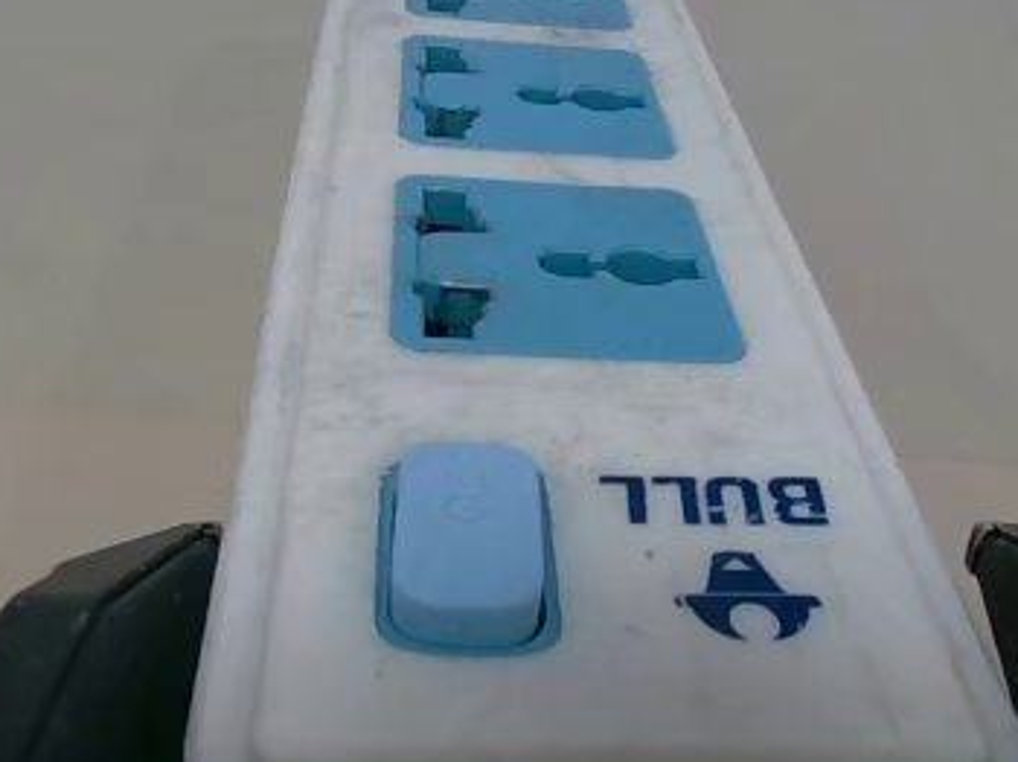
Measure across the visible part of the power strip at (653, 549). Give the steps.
Real size ≈ 5.4 cm
Edges: (235, 478), (961, 603)
Size in the image = √((961 - 235)² + (603 - 478)²) = 737 px
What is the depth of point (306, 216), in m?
0.12
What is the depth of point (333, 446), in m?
0.09
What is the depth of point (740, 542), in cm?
8.4
